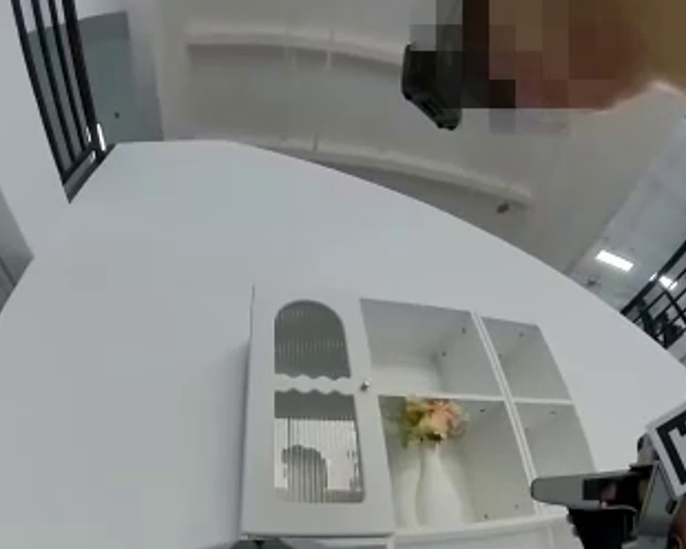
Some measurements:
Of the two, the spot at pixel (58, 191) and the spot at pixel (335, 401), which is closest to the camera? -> spot at pixel (335, 401)
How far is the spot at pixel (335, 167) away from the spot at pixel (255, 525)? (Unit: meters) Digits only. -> 5.30
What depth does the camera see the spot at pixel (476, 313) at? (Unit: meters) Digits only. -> 1.11
